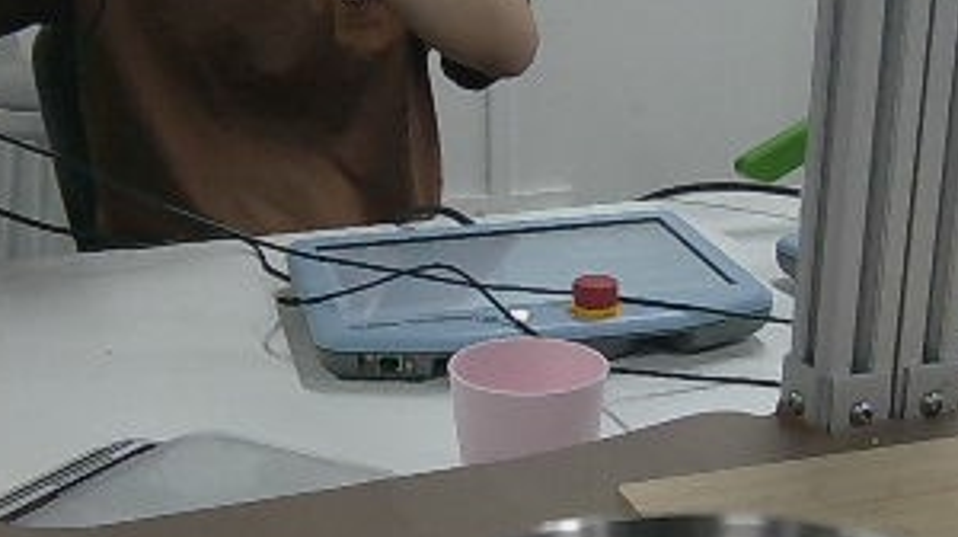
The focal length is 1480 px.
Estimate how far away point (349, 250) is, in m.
1.062
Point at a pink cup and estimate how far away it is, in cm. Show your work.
Pixel: (525, 391)
Endpoints: (455, 406), (603, 381)
Span in the image = sqrt((603 - 455)^2 + (406 - 381)^2) = 150 px
True span ≈ 6.9 cm
Distance = focal length * true span / span in the image = 1480 * 6.9 / 150 = 68.1 cm
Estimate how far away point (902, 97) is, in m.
0.527
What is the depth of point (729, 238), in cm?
117.5
